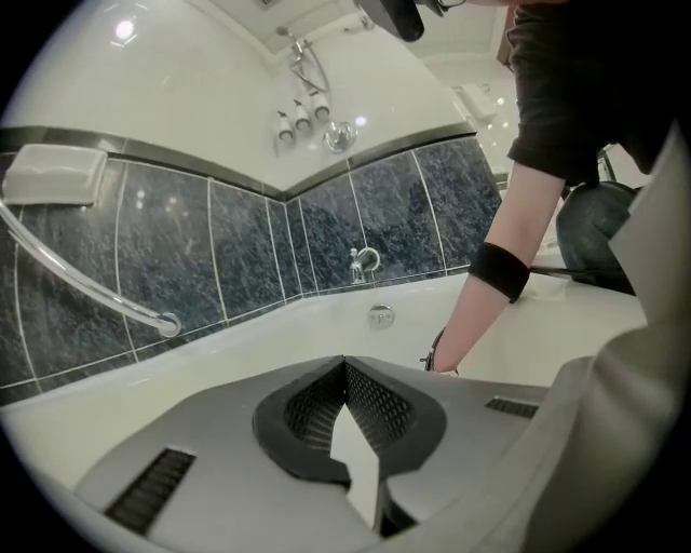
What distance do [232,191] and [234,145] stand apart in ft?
0.653

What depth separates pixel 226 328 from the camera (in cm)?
35.5

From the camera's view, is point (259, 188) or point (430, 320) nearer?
point (430, 320)

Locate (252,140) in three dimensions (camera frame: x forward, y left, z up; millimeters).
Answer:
(501, 355, 533)

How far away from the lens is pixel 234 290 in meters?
0.402

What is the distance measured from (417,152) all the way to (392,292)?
46.4 cm

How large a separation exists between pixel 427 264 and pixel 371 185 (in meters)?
0.315

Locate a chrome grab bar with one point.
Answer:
(97, 286)

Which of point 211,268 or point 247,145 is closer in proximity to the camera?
point 211,268

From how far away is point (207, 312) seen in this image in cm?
32.1

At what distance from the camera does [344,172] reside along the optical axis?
1.754ft

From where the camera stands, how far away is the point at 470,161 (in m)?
0.366

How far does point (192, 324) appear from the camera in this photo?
0.925 ft

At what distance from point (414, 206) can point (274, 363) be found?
23.80 inches

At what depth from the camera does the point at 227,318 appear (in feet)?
1.196

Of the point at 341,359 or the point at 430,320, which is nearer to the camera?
the point at 341,359

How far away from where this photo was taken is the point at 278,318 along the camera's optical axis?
467 mm

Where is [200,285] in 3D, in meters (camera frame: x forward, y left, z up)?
(0.316, 0.331, -0.029)
